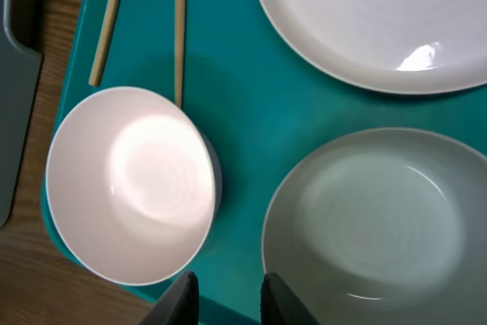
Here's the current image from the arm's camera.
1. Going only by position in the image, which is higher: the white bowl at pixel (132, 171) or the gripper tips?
the white bowl at pixel (132, 171)
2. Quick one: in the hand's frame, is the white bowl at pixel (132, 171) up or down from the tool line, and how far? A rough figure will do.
down by 0.02 meters
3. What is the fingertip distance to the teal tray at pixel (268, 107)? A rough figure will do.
roughly 0.14 meters
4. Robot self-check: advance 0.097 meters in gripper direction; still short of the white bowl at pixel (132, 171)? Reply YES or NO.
YES
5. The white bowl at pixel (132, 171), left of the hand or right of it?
left
